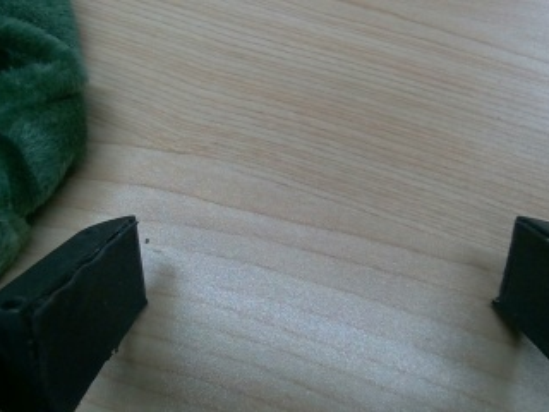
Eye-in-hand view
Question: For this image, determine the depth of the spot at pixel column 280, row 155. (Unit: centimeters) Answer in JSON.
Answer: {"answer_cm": 11.6}

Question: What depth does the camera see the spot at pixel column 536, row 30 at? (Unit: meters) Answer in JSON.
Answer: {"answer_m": 0.138}

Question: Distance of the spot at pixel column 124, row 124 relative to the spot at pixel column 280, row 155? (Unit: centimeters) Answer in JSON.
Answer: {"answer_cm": 5.2}

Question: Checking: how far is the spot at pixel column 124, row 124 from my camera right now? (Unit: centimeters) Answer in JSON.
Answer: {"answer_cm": 12.3}

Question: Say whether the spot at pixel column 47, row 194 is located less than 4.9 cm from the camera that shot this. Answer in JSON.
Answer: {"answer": false}

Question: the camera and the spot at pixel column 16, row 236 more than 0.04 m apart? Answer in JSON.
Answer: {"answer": true}

